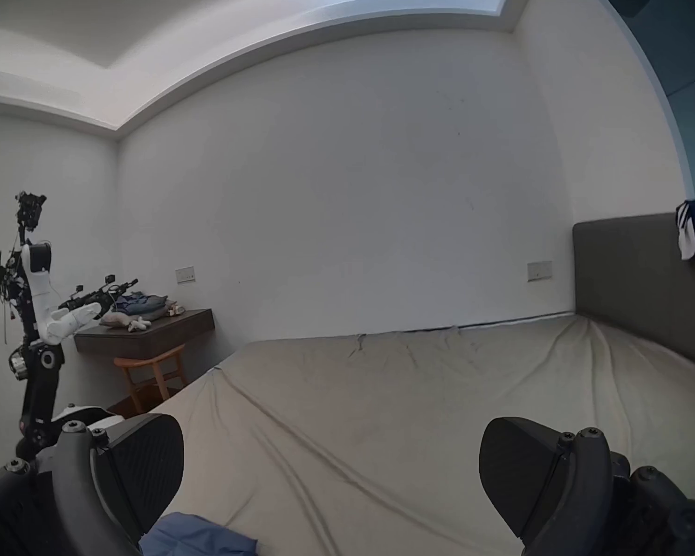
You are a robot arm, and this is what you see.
the spot at (196, 368) z-depth: 5.4 ft.
farther target (the spot at (196, 102), the spot at (527, 144)): The spot at (196, 102).
sensor-to-spot at (263, 384) distance: 3.1 ft.
the spot at (523, 291) distance from viewpoint: 4.2 ft.
distance from the spot at (196, 102) to the spot at (263, 384): 6.3 ft.
the spot at (164, 344) distance to camera: 3.7 ft.
the spot at (337, 75) depth estimate: 4.3 ft.
